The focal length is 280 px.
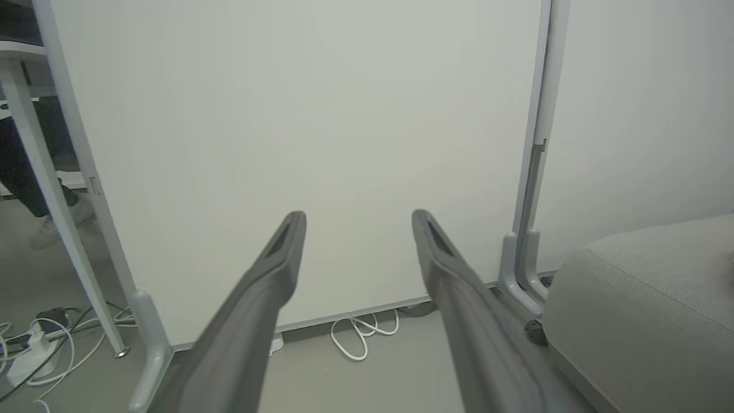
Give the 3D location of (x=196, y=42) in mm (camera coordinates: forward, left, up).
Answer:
(503, 313, 285)

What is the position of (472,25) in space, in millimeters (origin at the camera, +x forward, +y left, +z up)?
(607, -232, 378)

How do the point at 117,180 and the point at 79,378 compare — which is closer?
the point at 117,180

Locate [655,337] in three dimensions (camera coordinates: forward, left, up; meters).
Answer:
(0.393, -0.430, -0.209)

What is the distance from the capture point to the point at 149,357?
0.63 metres

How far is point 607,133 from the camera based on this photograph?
2.589 feet

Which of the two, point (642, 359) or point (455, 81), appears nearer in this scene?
point (642, 359)

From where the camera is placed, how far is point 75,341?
0.80 metres

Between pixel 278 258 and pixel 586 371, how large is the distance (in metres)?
0.69

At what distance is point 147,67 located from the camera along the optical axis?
497mm

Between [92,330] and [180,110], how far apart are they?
33.30 inches

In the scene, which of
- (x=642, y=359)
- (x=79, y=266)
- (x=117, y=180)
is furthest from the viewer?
(x=79, y=266)

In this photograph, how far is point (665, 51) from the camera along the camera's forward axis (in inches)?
29.32

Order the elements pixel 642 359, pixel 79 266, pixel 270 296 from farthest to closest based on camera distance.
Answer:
pixel 79 266
pixel 642 359
pixel 270 296

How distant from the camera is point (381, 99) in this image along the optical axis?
61.2 cm

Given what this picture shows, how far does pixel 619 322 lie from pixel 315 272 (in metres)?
0.61

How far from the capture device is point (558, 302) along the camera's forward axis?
0.58 metres

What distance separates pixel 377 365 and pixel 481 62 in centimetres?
77.5

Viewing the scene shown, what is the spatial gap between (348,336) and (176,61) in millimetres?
768

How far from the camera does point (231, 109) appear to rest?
1.809ft

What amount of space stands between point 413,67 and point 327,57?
0.19 meters

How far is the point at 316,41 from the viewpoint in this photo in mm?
549

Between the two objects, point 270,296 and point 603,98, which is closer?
point 270,296
